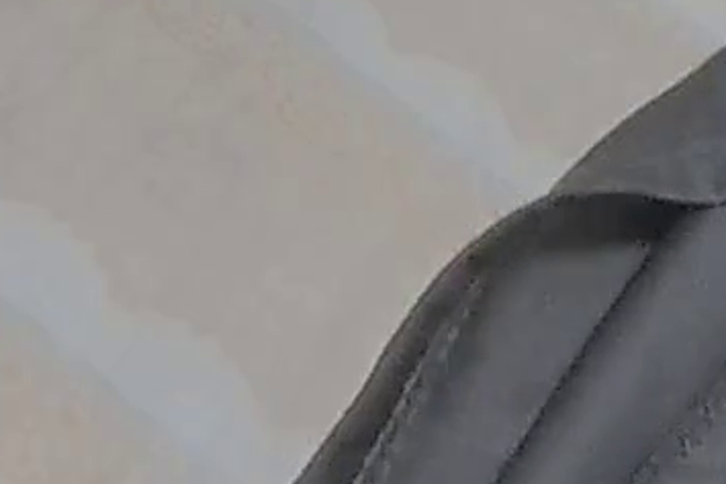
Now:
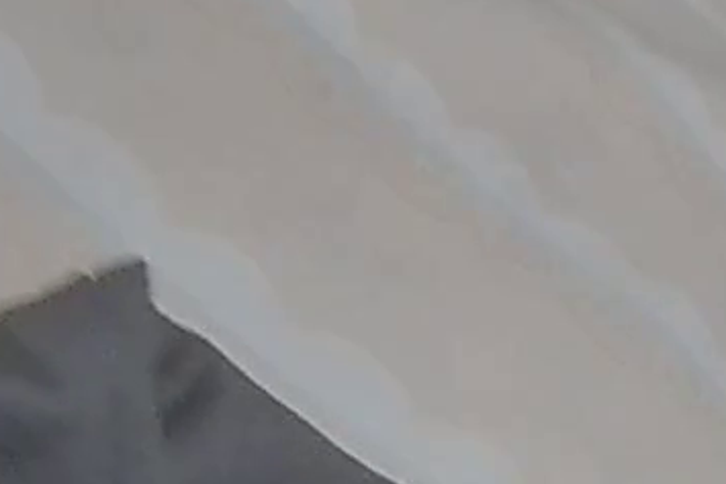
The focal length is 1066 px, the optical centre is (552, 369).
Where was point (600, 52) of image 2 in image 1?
out of view
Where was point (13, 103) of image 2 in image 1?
out of view
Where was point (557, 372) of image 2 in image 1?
out of view
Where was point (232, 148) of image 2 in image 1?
out of view
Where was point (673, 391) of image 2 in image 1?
out of view
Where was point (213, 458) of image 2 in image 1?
out of view
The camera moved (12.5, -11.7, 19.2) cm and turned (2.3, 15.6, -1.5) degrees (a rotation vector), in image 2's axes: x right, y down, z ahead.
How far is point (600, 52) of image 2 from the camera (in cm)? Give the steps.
Same point in image 1: out of view, so can't triangulate
Depth ≈ 29.7 cm
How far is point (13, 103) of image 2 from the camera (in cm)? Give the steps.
Same point in image 1: out of view, so can't triangulate
Depth ≈ 16.9 cm
